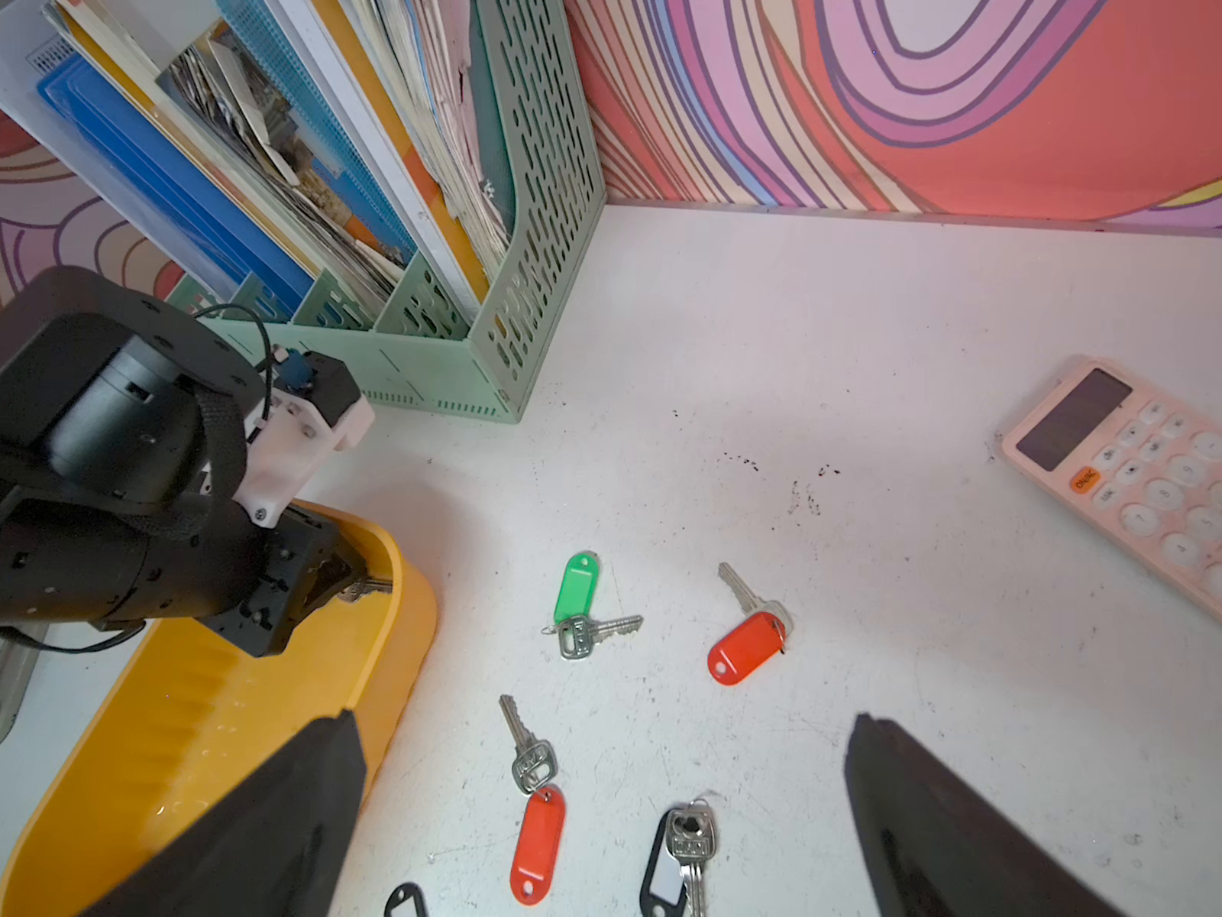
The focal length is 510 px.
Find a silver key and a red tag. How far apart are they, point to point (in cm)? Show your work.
Silver key: pixel (577, 632), depth ≈ 32.2 cm
Red tag: pixel (755, 638), depth ≈ 29.4 cm
Difference in the image plane ≈ 10.4 cm
Depth difference = 32.2 − 29.4 = 2.8 cm
Total distance = √(difference in the image plane² + depth difference²) = √(10.4² + 2.8²) = 10.8 cm
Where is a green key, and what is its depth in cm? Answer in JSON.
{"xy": [577, 587], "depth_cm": 33.4}
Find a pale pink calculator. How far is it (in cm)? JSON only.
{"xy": [1107, 460], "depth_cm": 28.4}
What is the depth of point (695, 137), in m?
0.466
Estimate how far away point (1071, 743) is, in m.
0.245
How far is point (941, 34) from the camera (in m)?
0.346
